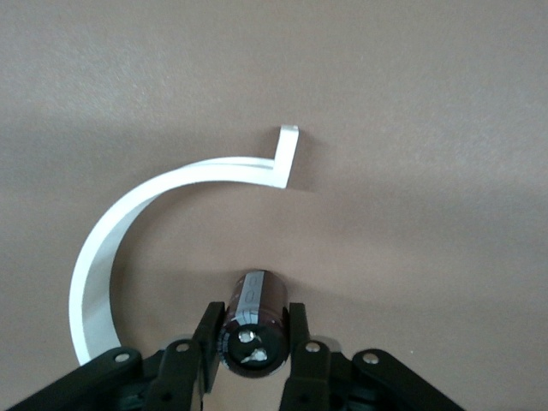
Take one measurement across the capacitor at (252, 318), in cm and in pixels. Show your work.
Real span ≈ 5.0 cm
Edges: (251, 272), (254, 377)
Span in the image = √((254 − 251)² + (377 − 272)²) = 105 px
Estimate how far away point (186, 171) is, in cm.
14.2
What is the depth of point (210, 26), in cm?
15.3
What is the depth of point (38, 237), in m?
0.175
